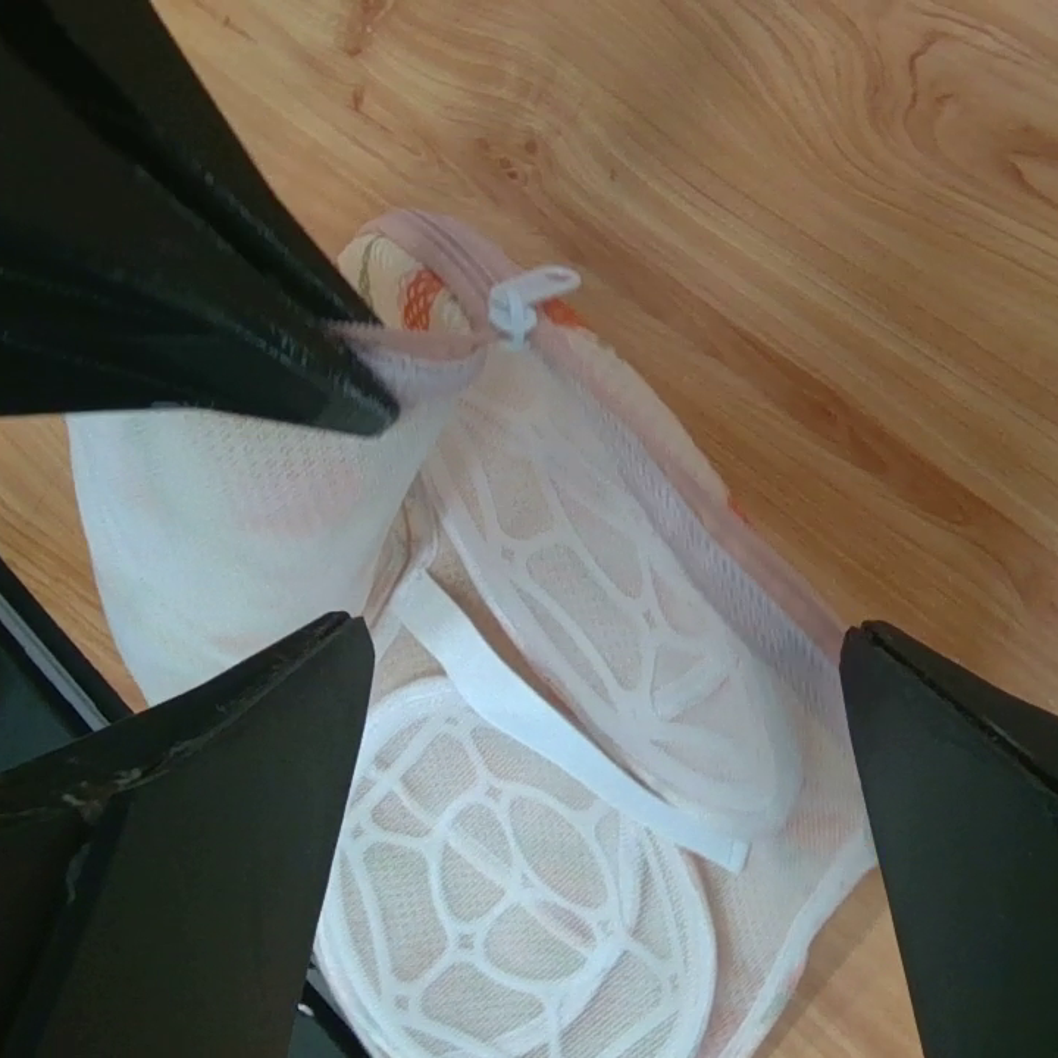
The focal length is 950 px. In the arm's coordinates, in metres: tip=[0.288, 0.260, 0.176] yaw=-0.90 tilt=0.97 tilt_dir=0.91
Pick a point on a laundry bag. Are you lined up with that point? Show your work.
Laundry bag: at (606, 854)
Where the gripper would land if lowered straight down: (776, 604)
Offset right in the image ≈ -0.055 m
Offset up in the image ≈ -0.080 m
Image right, in the arm's axes = (cos(yaw), sin(yaw)) = (cos(-0.90), sin(-0.90)) = (0.622, -0.783)
Image up, in the arm's axes = (-sin(yaw), cos(yaw)) = (0.783, 0.622)
Move = offset right * image right + offset up * image up = -0.055 * (0.622, -0.783) + (-0.080) * (0.783, 0.622) = (-0.097, -0.007) m
New position = tip + move = (0.288, 0.260) + (-0.097, -0.007) = (0.191, 0.253) m
Length of the move = sqrt((-0.097)^2 + (-0.007)^2) = 0.097 m
Lined up (within 0.02 m)? 0.097 >= 0.02, so no
